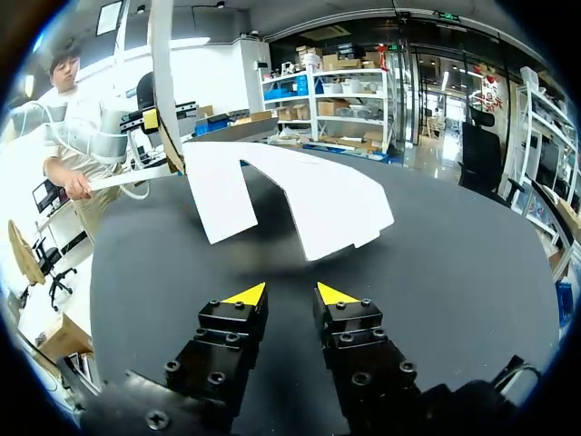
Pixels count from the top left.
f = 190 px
Report the point-to-point distance between point column 339, row 143 and point column 391, row 131. In meters, please. Return JSON.
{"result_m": 0.797}
Which one is farther, camera-wise: point column 290, row 249 or point column 241, row 64? Return JSON.
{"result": "point column 241, row 64"}
What depth would a depth sensor at the camera report for point column 339, row 143 in meters? Return JSON.
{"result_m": 2.573}
Give the depth of point column 391, row 131 relative to the camera. In meters, please. Return JSON.
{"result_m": 2.166}
Would you say point column 426, row 176 lies more than 0.7 metres from where the camera is? Return JSON.
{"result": false}
What is the distance between the camera and point column 305, row 260 in meters? Return JSON.
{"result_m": 0.210}
Determine the distance from point column 426, row 176 to point column 241, row 64. In meters, please. Return JSON.
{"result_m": 3.869}
Estimate, in the real 3D scene, the distance from point column 305, row 260 to point column 137, row 200. In meters, please. Return JSON.
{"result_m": 0.553}
